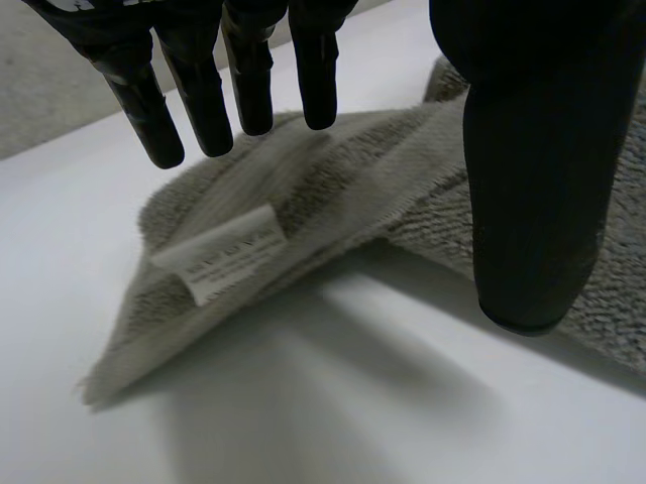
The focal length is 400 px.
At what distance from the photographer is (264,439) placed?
18.5 cm

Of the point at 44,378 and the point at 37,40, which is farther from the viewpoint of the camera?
the point at 37,40

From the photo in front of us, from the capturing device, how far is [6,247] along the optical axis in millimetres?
335

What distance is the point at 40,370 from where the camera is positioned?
0.22 metres

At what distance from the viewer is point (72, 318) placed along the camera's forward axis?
25.0 cm

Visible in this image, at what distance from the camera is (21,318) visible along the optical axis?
256mm

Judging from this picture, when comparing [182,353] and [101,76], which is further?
[101,76]

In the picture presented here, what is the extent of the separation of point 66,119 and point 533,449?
644mm

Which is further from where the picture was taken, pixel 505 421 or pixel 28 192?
pixel 28 192

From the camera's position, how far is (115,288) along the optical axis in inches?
10.48

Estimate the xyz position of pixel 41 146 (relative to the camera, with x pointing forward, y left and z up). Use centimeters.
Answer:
(53.3, 38.3, 13.4)

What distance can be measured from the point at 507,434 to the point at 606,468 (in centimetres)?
3.6

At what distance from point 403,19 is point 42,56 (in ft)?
1.77

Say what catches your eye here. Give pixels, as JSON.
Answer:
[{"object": "white label", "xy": [224, 253]}, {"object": "towel", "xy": [332, 192]}]

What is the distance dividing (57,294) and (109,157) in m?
0.23

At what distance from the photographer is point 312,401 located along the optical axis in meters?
0.20

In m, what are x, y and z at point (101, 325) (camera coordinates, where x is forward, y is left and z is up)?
(0.242, 0.137, -0.049)

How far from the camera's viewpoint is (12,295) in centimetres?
27.7
